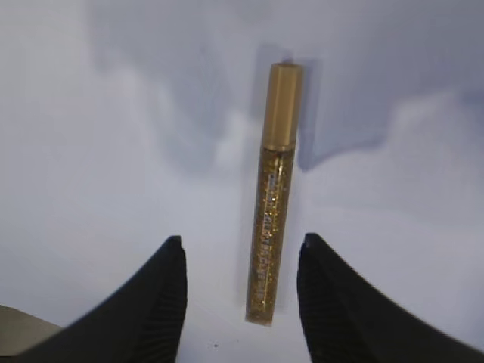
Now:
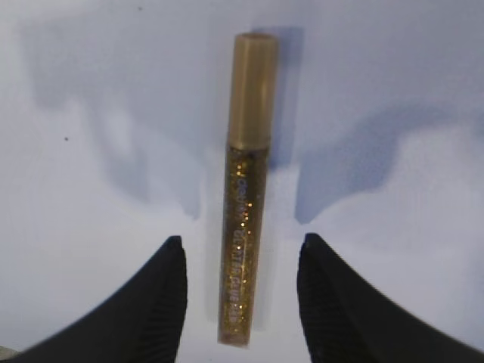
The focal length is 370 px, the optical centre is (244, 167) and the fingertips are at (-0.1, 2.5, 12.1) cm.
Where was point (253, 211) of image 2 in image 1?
[279, 201]
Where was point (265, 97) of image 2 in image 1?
[292, 110]
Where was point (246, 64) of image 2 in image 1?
[278, 85]
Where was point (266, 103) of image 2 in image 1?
[293, 116]
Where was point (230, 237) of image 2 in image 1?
[260, 223]
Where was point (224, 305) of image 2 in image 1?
[252, 283]
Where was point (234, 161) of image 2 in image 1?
[266, 160]
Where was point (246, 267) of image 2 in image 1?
[273, 249]
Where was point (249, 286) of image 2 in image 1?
[274, 267]
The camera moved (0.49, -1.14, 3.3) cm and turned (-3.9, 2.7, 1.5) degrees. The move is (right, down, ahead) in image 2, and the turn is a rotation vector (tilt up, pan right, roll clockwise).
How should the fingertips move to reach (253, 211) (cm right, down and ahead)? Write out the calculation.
In image 1: (279, 201)
Lens distortion: small
With the camera's turn undone = (279, 201) rotated by (3.9, -2.7, -1.5) degrees = (262, 175)
Disparity in y = 175 - 211 = -36 px
Pixels from centre = 175 - 167 = 8 px
Depth = (focal length · move down - pixels from centre · move ahead) / disparity = (370 · (-1.14) - 8 · 3.3) / (-36) = (-421.8 - 26.4) / (-36) = -448.2 / (-36) = 12.4 cm
Right of the camera = (x - centre x) · depth / focal length = (253 - 244) · 12.4 / 370 = 0.3 cm
Down from the camera = (y - centre y) · depth / focal length = (211 - 167) · 12.4 / 370 = 1.5 cm
Offset = (right, down, depth) - fingertips = (0.3, 1.5, 12.4) - (-0.1, 2.5, 12.1) = (0.4, -1.0, 0.3) cm
Would closing now pinch that exact spot? maybe
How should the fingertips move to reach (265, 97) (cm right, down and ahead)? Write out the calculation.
In image 1: (292, 110)
Lens distortion: small
With the camera's turn undone = (292, 110) rotated by (3.9, -2.7, -1.5) degrees = (273, 83)
Disparity in y = 83 - 97 = -14 px
Pixels from centre = 83 - 167 = -84 px
Depth = (focal length · move down - pixels from centre · move ahead) / disparity = (370 · (-1.14) - (-84) · 3.3) / (-14) = (-421.8 - (-277.2)) / (-14) = -144.6 / (-14) = 10.3 cm
Right of the camera = (x - centre x) · depth / focal length = (265 - 244) · 10.3 / 370 = 0.6 cm
Down from the camera = (y - centre y) · depth / focal length = (97 - 167) · 10.3 / 370 = -1.9 cm
Offset = (right, down, depth) - fingertips = (0.6, -1.9, 10.3) - (-0.1, 2.5, 12.1) = (0.7, -4.4, -1.8) cm
Would closing now pinch that exact spot? no
